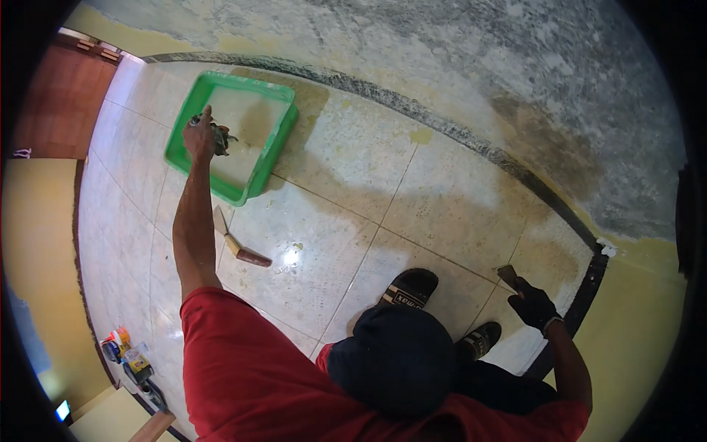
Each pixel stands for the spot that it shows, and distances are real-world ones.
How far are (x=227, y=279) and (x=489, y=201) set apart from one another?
2.668 ft

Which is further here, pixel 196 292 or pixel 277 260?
pixel 277 260

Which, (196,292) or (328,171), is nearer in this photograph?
(196,292)

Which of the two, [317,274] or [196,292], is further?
[317,274]

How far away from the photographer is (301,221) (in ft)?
1.94

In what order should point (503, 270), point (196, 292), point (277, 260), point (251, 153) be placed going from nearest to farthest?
point (196, 292) → point (503, 270) → point (251, 153) → point (277, 260)

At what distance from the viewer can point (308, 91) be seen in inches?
22.07

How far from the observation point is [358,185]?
1.849ft

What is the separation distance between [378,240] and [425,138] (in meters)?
0.29

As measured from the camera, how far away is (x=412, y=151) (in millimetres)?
540

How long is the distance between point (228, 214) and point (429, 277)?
1.977ft

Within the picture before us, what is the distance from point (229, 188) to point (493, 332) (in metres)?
0.84

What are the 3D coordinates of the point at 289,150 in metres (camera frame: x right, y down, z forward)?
(-0.161, -0.194, 0.580)

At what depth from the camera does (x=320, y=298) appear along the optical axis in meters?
0.60

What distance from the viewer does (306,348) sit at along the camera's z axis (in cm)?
63.0

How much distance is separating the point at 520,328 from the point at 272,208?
2.894 ft

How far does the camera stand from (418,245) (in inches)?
22.03

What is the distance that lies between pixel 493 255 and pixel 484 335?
238 mm

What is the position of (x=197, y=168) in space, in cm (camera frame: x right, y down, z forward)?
(-28.0, -9.9, 34.1)

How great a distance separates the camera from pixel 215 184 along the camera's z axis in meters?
0.51

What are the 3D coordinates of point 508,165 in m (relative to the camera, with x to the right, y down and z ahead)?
(0.413, -0.146, 0.463)

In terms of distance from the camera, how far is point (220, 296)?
0.743 feet

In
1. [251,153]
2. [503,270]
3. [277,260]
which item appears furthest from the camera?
[277,260]
